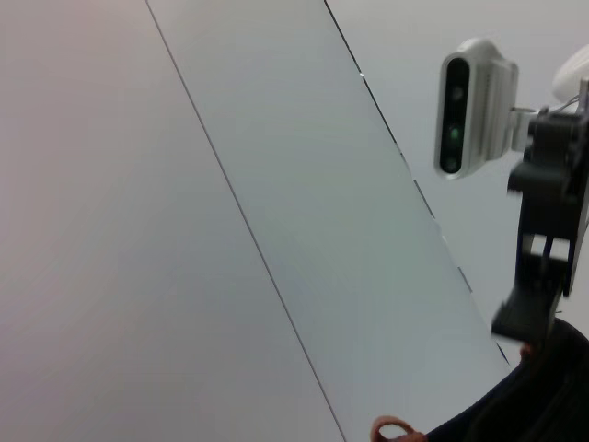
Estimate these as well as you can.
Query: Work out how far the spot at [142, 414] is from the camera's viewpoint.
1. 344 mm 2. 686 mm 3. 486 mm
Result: 3.
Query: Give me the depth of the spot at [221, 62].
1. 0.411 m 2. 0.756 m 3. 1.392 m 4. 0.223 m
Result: 2.
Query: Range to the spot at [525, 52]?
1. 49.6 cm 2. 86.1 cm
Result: 2.
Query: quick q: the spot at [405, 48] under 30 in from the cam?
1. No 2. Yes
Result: 1.
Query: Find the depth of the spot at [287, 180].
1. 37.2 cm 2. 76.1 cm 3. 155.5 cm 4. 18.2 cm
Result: 2.
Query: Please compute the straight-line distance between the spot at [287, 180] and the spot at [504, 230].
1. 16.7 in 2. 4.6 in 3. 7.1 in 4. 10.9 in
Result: 1.
